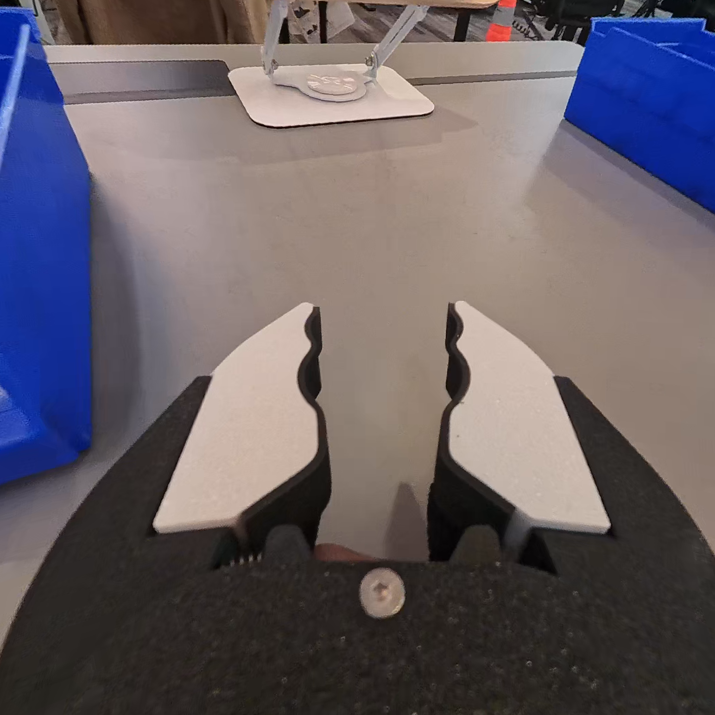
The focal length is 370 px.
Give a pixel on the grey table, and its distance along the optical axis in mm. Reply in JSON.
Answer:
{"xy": [376, 235], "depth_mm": 295}

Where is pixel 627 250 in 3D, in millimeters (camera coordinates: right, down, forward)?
(237, -95, 301)

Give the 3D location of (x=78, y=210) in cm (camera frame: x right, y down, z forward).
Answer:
(-18.4, -10.0, 26.0)

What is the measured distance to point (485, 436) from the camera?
2.97 inches

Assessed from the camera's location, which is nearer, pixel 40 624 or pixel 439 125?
pixel 40 624

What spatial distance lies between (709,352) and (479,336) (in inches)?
9.85

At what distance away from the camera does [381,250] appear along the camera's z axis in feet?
0.94

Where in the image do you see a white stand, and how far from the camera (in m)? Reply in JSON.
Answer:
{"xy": [330, 96], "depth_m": 0.426}

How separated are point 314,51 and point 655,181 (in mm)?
500

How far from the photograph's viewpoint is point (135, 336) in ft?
0.76

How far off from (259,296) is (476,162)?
11.08 inches

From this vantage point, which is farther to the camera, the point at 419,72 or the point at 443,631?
the point at 419,72

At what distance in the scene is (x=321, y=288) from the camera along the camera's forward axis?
0.26 m

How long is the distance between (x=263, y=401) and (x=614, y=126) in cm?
52.9

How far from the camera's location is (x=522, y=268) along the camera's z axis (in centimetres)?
28.0

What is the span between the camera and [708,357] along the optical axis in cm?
23.7

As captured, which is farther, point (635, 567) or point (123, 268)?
point (123, 268)

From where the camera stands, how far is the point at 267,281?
26.0 cm

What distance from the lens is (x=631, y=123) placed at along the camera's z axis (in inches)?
14.82
